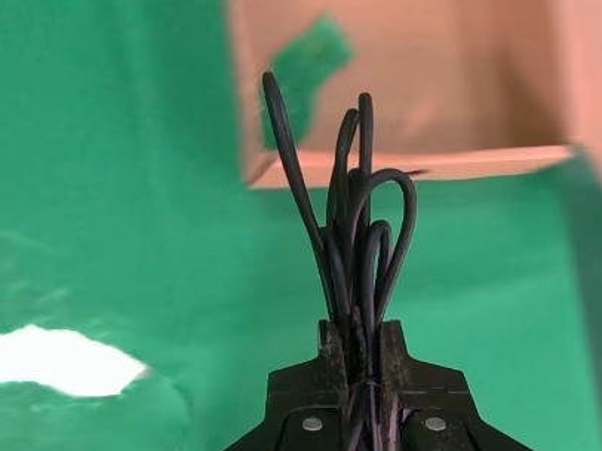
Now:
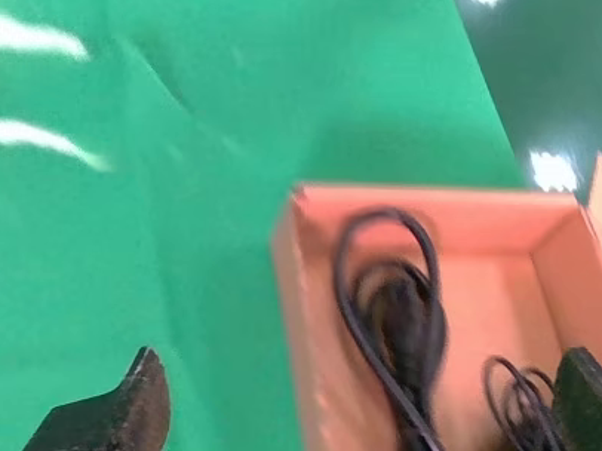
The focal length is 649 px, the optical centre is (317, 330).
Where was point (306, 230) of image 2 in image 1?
out of view
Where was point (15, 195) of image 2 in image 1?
out of view
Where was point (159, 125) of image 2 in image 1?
out of view
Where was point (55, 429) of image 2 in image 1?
on the gripper
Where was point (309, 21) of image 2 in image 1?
out of view
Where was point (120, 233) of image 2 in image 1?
out of view
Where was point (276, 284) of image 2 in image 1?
out of view
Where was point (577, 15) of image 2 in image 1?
out of view
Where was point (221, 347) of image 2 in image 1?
out of view
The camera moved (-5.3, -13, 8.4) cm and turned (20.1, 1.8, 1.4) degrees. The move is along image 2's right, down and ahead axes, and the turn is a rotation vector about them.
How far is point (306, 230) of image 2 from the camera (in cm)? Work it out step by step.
Match in image 1: out of view, so can't triangulate
Depth by eye ≈ 33.6 cm
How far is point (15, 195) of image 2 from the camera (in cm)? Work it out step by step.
Match in image 1: out of view, so can't triangulate
Depth by eye ≈ 31.6 cm
